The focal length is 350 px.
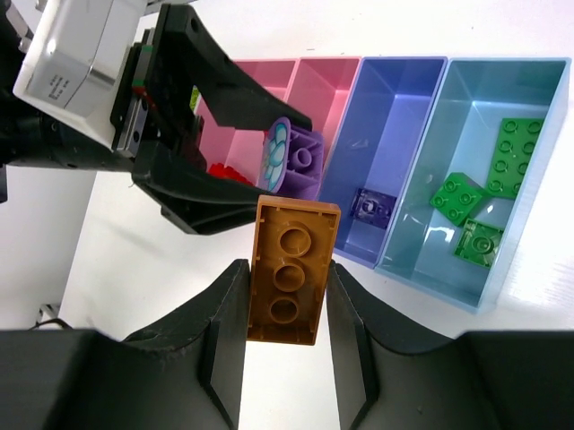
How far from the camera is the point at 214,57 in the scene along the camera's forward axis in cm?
22.2

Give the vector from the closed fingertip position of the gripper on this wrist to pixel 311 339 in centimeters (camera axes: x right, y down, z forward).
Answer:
(1.1, 3.0, 0.3)

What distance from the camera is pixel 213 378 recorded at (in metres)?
0.074

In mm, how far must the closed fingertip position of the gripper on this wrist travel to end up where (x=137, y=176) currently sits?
86

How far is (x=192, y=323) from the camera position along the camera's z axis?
0.081 m

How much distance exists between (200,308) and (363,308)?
4.2cm

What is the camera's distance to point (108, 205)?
71.2 cm

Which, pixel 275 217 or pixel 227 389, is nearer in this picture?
pixel 227 389

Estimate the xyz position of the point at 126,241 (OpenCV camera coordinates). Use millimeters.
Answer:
(-304, 40, 640)

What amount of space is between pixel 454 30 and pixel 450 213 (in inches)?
7.14

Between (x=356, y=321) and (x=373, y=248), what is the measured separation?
0.265 metres

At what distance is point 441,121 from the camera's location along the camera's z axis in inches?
10.64

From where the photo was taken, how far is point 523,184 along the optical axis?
0.214 meters

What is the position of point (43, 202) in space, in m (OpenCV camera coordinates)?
(-0.569, -0.039, 0.794)

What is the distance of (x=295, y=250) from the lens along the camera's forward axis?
0.141m

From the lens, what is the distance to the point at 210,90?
0.245 meters

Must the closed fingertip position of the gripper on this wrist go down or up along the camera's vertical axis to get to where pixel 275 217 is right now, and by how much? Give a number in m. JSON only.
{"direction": "up", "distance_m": 0.022}

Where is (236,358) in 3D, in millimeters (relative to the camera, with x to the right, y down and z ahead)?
(-17, 41, 104)

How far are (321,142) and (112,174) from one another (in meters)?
0.605

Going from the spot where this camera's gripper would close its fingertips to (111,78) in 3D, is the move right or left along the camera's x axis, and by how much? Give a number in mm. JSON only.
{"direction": "left", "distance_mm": 72}

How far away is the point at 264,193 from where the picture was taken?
232mm

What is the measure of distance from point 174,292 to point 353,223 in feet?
1.015

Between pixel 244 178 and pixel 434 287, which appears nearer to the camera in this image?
pixel 434 287

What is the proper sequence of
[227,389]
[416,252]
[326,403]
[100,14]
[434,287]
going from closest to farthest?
[227,389]
[100,14]
[434,287]
[416,252]
[326,403]

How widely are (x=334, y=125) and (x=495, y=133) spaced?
16.2 centimetres

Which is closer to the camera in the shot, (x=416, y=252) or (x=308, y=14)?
(x=416, y=252)

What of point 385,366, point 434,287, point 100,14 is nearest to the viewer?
point 385,366
